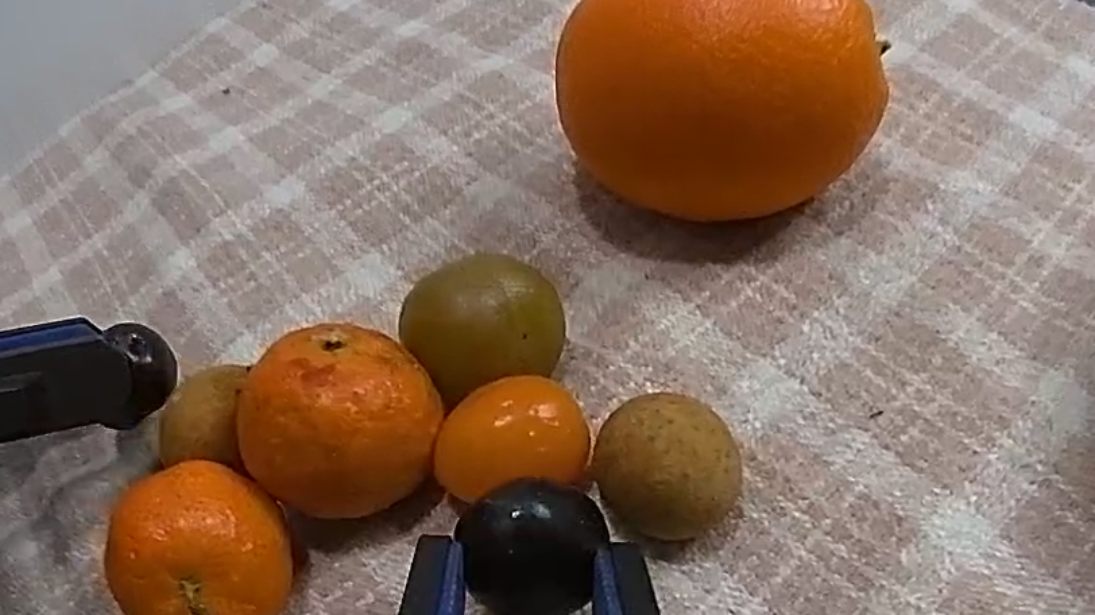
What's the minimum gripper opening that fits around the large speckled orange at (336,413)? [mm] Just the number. 37
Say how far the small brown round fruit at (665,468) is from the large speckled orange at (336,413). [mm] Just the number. 56
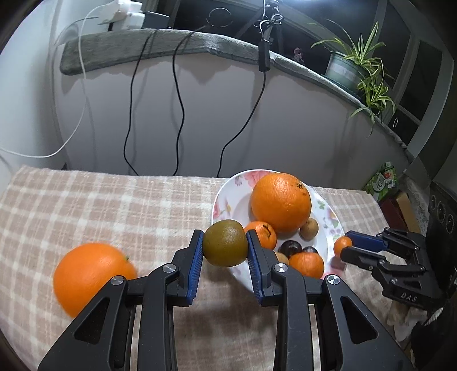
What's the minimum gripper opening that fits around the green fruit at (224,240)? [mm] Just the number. 28
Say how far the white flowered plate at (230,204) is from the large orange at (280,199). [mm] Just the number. 54
